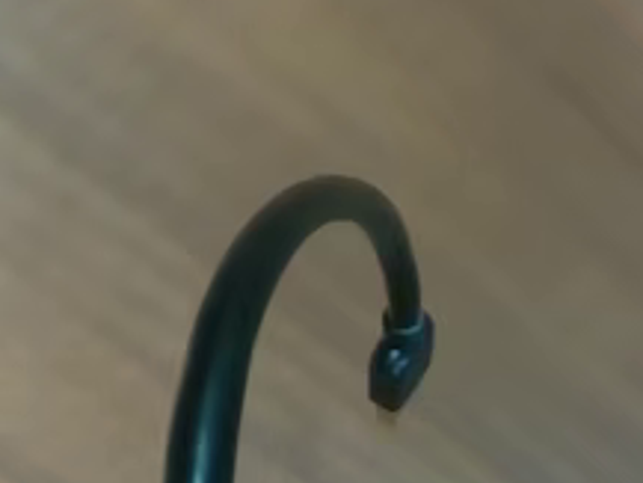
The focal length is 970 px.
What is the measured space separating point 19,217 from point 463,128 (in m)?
0.170

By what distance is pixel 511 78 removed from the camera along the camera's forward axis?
38.4 cm

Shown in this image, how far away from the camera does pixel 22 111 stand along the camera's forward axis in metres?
0.287

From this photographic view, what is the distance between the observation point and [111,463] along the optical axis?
286 mm

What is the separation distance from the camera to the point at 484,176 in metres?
0.372

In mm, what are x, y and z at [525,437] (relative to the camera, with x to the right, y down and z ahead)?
(75, 73, 367)

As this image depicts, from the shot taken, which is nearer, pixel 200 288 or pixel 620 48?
pixel 200 288

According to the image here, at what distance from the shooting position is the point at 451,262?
1.180 ft

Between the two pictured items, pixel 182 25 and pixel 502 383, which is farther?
pixel 502 383

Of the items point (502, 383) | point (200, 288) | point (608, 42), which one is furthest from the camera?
point (608, 42)

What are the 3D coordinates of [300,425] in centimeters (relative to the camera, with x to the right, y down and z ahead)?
(-0.8, 6.2, 32.0)

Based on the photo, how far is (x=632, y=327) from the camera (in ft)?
1.310

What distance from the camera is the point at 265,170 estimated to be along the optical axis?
0.326 meters

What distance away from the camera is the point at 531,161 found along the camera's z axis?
1.260 ft

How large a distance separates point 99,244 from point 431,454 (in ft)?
0.461

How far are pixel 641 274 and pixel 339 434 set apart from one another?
0.153m

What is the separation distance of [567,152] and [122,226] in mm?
185

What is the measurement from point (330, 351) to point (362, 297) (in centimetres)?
2.3

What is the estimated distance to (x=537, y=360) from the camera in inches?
14.71

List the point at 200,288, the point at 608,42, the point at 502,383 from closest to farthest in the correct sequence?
the point at 200,288 < the point at 502,383 < the point at 608,42

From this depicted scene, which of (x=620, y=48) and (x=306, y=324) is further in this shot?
(x=620, y=48)

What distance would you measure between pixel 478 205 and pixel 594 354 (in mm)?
77

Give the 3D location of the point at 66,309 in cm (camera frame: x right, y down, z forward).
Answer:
(-7.8, 2.1, 28.5)
